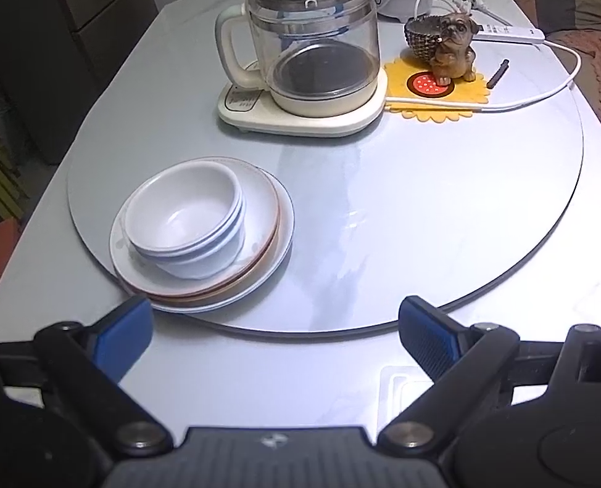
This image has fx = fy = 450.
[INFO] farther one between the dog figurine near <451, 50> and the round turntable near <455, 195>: dog figurine
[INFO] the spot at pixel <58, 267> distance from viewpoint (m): 0.553
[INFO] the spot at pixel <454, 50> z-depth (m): 0.583
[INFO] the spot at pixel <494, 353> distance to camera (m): 0.082
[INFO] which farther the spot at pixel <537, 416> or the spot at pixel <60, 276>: spot at pixel <60, 276>
